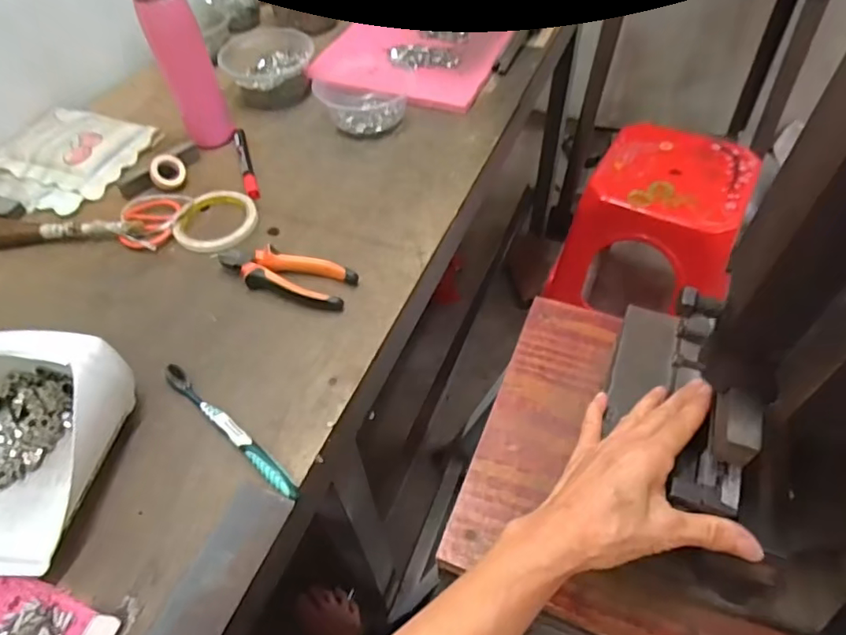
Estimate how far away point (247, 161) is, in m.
0.719
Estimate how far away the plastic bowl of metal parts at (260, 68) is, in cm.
83.0
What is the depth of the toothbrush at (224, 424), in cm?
48.7
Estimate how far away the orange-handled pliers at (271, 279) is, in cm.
59.2
